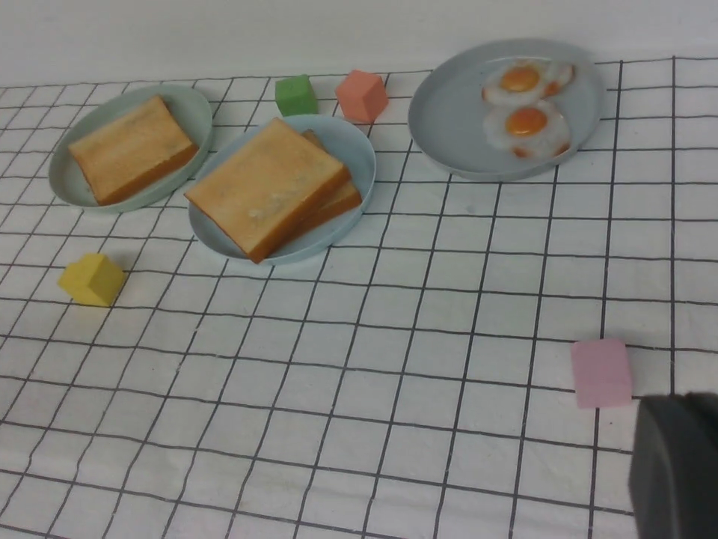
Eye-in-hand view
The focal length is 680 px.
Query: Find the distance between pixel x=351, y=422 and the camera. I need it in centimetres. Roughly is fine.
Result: about 50 cm
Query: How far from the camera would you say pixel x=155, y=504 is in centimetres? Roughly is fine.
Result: about 51 cm
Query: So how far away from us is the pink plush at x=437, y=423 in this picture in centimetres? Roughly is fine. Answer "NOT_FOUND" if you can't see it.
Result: NOT_FOUND
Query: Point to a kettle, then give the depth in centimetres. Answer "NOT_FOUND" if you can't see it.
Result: NOT_FOUND
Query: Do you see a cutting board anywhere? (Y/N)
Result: N
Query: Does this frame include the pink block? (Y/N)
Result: Y
